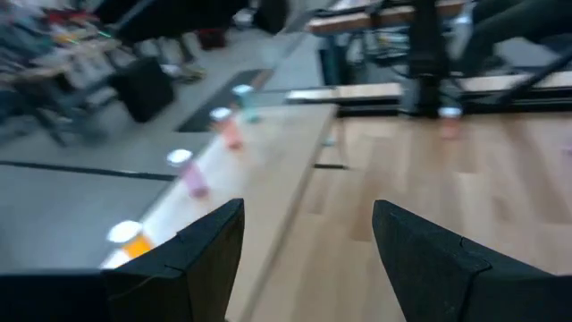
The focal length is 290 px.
Measure the sideways offset of the pink white-capped bottle at [180, 157] from the jaws. Answer in a sentence.
=> To be in line with the pink white-capped bottle at [180, 157], the fingertips should slide 14.9 centimeters left.
Robot self-check: advance 60 centimeters in gripper direction; still short of the pink white-capped bottle at [180, 157]? True or false?
=> false
